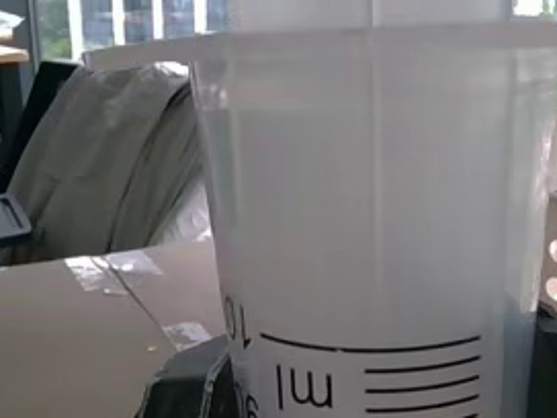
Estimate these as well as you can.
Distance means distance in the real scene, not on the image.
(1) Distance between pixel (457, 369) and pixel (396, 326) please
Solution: 0.8 centimetres
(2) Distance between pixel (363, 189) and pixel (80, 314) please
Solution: 44.3 centimetres
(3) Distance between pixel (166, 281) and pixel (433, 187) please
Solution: 47.7 centimetres
